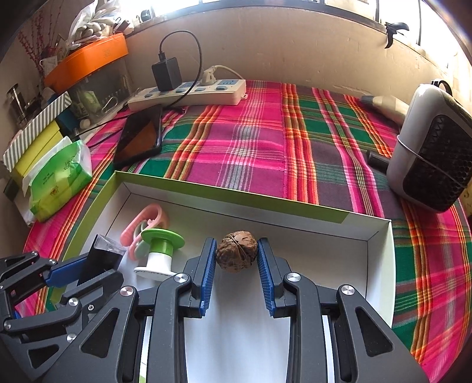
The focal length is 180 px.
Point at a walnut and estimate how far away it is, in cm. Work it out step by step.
Location: (236, 250)
Endpoints: (216, 251), (257, 251)
Apparent size = 257 - 216 = 41 px
True size ~ 2.5 cm
Distance = focal length * true size / apparent size = 180 * 2.5 / 41 = 11.0 cm
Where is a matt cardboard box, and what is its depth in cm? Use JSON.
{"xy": [380, 265], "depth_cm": 9.0}
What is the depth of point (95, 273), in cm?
9.6
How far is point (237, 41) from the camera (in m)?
0.30
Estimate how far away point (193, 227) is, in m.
0.15
